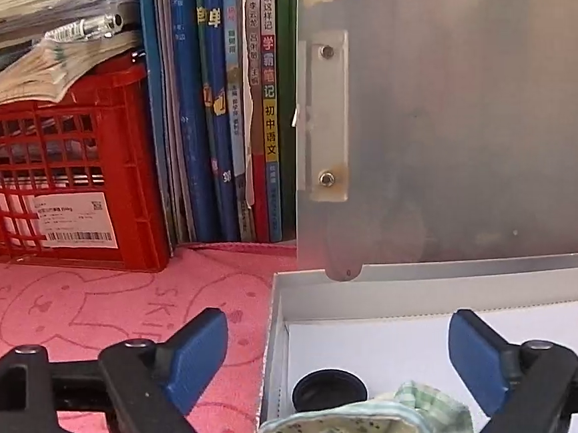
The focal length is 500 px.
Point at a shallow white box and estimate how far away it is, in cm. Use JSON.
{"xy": [500, 291], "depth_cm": 27.6}
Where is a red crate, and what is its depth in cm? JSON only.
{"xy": [0, 184], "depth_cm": 30.5}
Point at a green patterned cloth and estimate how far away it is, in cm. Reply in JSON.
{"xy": [374, 427], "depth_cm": 12.4}
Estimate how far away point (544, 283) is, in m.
0.276
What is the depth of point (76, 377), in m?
0.086
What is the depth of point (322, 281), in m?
0.269
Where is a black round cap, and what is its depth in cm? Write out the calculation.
Position in the image: (330, 389)
Edges: (291, 396), (361, 382)
Span in pixels = √((361 − 291)² + (396 − 382)²) = 71 px
True span ≈ 3.3 cm
Distance = focal length × true span ÷ span in pixels = 500 × 3.3 ÷ 71 = 23.2 cm
